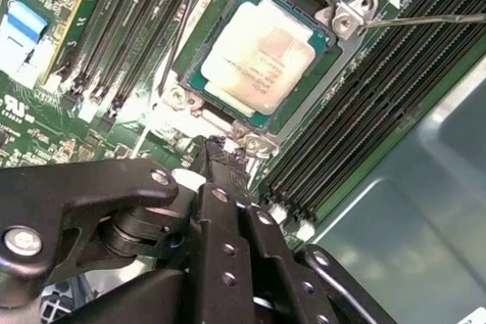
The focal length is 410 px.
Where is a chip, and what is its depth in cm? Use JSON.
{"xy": [261, 54], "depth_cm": 18.8}
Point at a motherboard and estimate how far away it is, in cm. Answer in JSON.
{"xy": [5, 59], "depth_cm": 19.4}
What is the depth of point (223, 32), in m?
0.18
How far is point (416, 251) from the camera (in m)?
0.18
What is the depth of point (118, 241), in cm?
11.0
